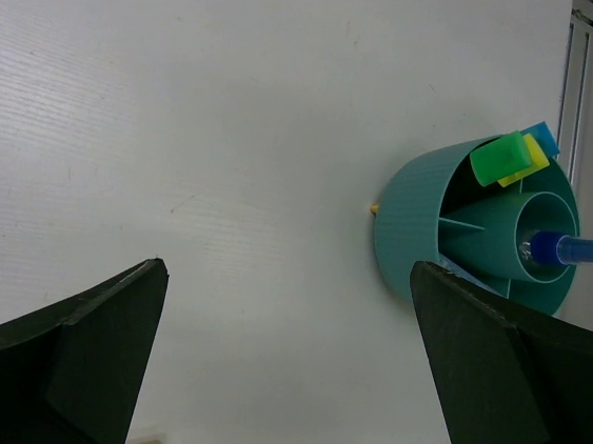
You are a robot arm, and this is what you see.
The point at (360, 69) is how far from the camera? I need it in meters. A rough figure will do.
Around 0.36 meters.
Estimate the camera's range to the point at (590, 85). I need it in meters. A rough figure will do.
Maybe 0.52 meters.
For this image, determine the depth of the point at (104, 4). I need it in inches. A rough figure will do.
Looks like 11 inches.
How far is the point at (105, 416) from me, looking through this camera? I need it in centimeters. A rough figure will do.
Estimated at 10 centimeters.
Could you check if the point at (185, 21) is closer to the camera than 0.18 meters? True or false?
False.
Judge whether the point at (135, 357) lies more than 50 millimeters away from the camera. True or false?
True.
